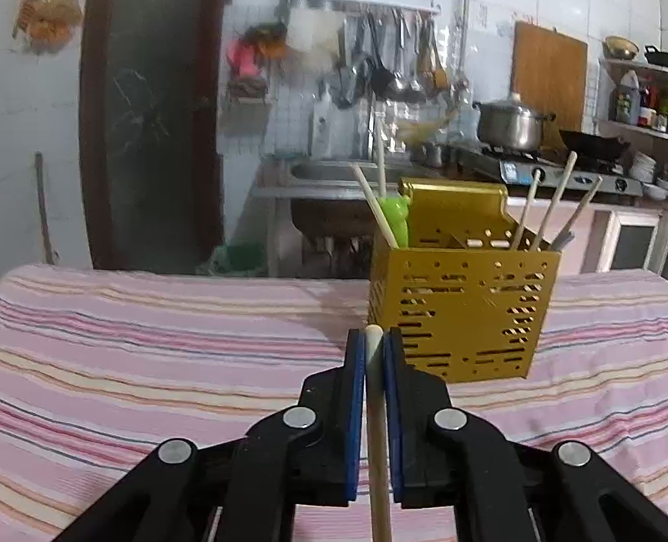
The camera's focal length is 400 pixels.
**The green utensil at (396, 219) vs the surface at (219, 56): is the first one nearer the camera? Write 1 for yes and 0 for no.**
1

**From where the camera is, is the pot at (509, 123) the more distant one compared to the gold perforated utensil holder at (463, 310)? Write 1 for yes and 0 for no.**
1

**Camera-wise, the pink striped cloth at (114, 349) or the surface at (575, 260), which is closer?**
The pink striped cloth at (114, 349).

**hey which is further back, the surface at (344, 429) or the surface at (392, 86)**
The surface at (392, 86).

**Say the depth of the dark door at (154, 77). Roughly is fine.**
4 feet.

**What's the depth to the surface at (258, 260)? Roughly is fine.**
5 feet.

